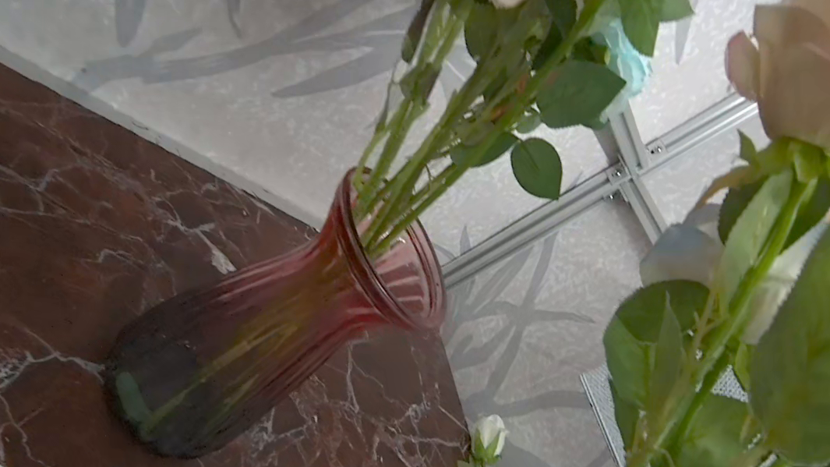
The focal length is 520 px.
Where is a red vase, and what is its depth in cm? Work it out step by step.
Position in the image: (217, 353)
Endpoints: (131, 429), (422, 229)
Size in pixels = √((422 − 131)² + (429 − 229)²) = 353 px
Real size ≈ 22.3 cm
Distance = focal length × real size ÷ size in pixels = 520 × 22.3 ÷ 353 = 32.8 cm
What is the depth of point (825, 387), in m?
0.13
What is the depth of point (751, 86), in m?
0.19
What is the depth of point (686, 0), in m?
0.26
